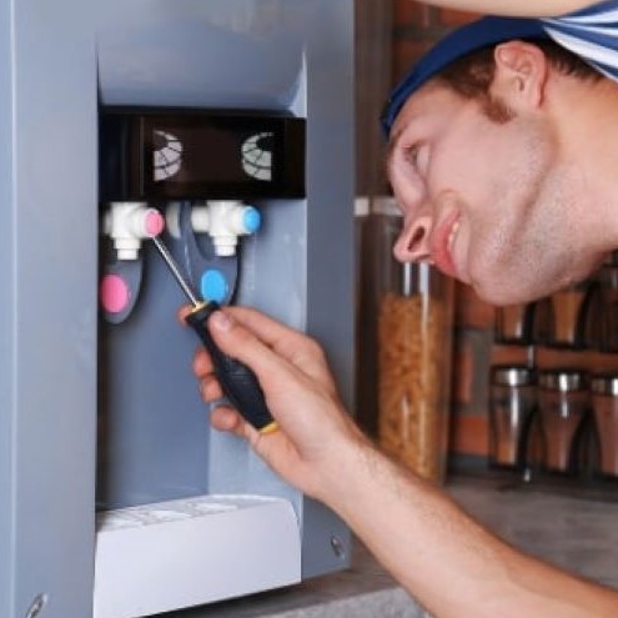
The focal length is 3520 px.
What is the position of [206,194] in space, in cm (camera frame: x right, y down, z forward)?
(-8, -9, 261)

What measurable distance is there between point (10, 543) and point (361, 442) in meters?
0.36

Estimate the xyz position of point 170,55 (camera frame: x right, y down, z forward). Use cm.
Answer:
(-10, -18, 254)

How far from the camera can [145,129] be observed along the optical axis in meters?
2.52

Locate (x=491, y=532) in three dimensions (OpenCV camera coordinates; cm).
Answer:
(14, 18, 280)

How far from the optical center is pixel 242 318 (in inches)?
107

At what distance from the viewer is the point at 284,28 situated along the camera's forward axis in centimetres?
269

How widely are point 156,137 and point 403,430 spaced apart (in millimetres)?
1193

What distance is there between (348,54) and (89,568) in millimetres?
532

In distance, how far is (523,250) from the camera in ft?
9.23

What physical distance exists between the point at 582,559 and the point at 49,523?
904 millimetres

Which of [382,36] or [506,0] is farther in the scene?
[382,36]

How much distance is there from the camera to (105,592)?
2.52 m

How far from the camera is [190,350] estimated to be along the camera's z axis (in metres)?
2.73

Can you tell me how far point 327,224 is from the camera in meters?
2.79

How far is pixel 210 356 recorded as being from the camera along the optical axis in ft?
8.83

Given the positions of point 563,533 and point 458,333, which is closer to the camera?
point 563,533

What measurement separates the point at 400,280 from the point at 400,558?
1.03m

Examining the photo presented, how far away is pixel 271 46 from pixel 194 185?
15 cm

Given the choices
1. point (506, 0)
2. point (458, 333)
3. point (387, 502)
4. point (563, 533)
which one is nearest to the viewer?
point (506, 0)

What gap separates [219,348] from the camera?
8.76 feet

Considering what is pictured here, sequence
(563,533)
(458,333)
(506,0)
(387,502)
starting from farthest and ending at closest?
(458,333), (563,533), (387,502), (506,0)
